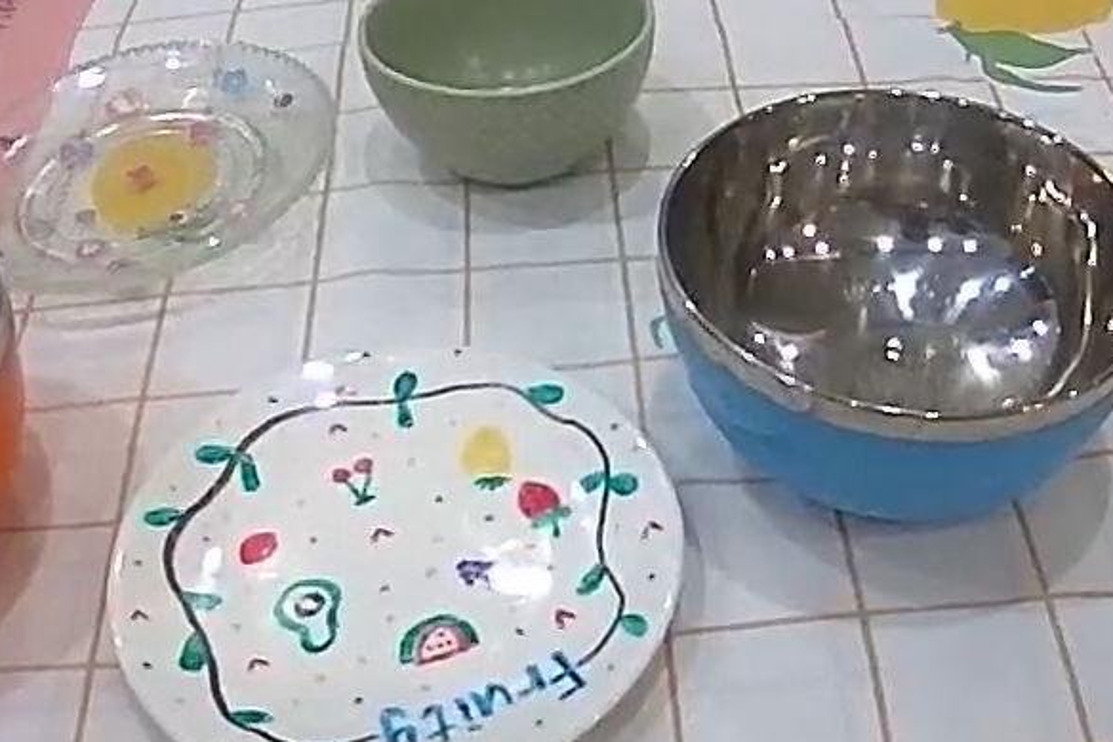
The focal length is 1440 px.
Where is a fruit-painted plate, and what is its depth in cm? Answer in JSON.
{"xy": [397, 577], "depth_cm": 36.3}
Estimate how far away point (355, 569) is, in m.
0.365
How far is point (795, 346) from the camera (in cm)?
37.3
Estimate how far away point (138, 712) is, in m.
0.348
